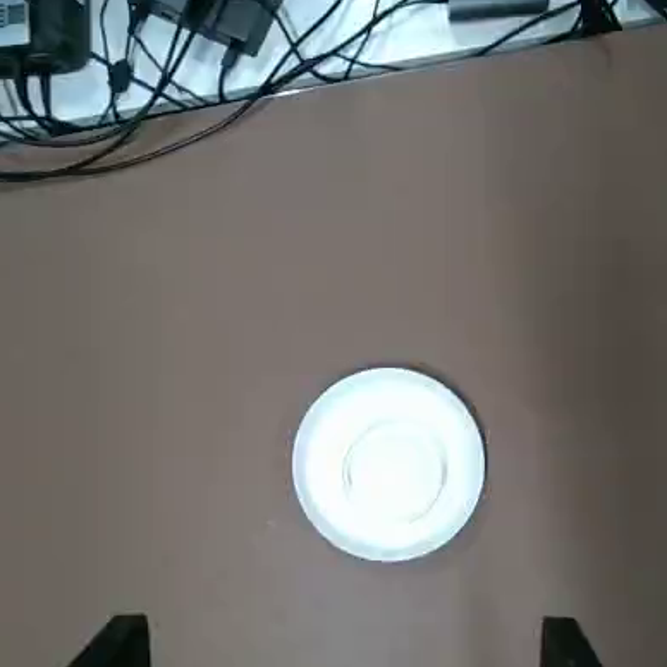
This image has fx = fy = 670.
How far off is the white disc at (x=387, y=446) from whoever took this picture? About 65.7 centimeters.
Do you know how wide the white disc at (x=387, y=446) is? About 18.6 centimeters.
